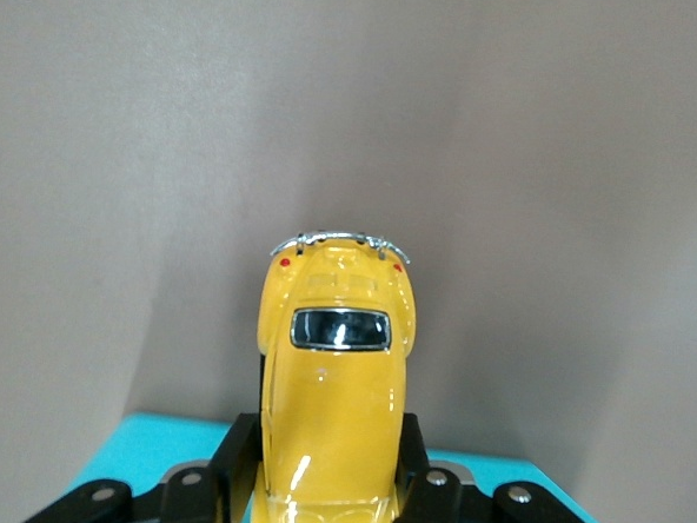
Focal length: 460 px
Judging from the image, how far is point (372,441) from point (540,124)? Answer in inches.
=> 9.4in
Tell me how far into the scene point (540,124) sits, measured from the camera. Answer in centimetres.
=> 28.7cm
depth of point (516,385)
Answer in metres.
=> 0.323m
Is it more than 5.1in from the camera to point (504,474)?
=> yes
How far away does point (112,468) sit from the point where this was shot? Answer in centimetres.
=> 21.9cm
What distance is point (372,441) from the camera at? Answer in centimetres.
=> 13.3cm
